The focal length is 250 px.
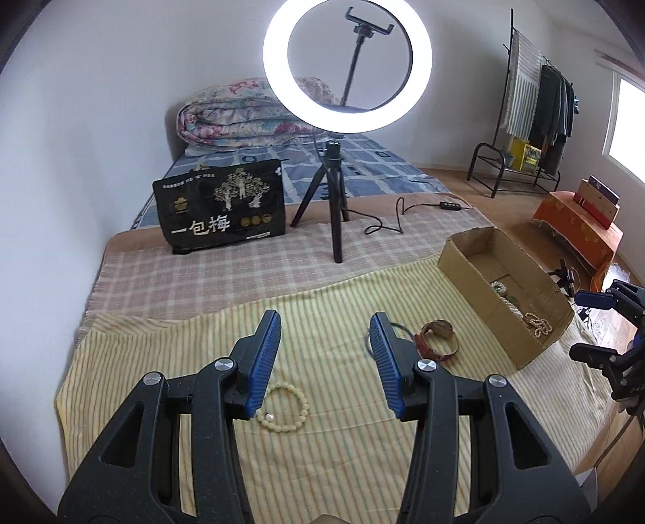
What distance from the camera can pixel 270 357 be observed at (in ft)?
0.306

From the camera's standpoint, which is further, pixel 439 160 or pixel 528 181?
pixel 528 181

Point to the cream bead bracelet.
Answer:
(284, 408)

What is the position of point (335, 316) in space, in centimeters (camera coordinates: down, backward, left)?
(8.4, -33.2, -1.6)

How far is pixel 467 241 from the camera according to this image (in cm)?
41.8

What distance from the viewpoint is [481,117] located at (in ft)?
5.399

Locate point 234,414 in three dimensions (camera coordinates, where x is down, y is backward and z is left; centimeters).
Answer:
(5.0, -6.2, 2.8)

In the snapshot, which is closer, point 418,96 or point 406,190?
point 418,96

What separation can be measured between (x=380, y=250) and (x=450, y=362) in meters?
0.240

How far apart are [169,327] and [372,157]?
963 millimetres

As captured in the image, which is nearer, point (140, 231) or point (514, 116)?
point (140, 231)

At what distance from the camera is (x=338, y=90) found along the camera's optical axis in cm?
133.3

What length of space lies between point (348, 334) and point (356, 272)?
11.9 centimetres

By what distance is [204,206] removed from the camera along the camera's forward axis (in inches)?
15.25

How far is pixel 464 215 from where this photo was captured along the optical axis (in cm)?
58.9

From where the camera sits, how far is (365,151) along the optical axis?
1046 millimetres

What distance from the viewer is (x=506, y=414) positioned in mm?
48

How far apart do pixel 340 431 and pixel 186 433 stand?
16.6cm
